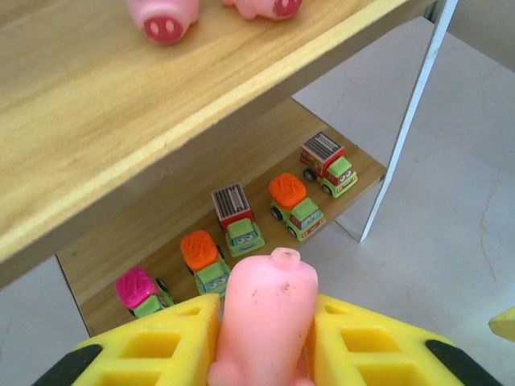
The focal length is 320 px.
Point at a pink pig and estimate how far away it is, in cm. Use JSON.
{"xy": [272, 289], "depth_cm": 7.5}
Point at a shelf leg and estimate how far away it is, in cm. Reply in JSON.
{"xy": [442, 28], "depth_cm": 17.2}
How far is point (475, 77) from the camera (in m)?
0.56
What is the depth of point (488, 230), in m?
0.42
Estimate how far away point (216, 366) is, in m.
0.07
